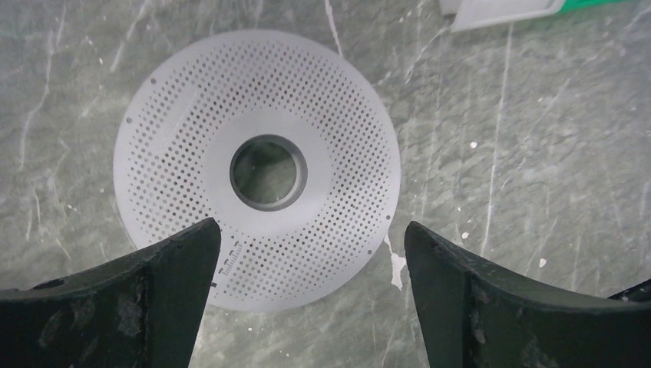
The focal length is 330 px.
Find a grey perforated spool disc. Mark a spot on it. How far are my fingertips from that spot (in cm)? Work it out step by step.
Where the fingertips would meet: pixel (310, 225), depth ~ 14.9 cm
Grey perforated spool disc: pixel (254, 83), depth ~ 22.8 cm
Ahead = object depth - fingertip depth = 22.8 - 14.9 = 7.9 cm
Right of the fingertips ~ -4.2 cm
Down from the fingertips ~ -8.8 cm
Distance = sqrt(ahead**2 + right**2 + down**2) = sqrt(7.9**2 + (-4.2)**2 + (-8.8)**2) = 12.5 cm
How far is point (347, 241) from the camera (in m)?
0.248
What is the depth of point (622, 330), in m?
0.044
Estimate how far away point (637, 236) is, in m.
0.400
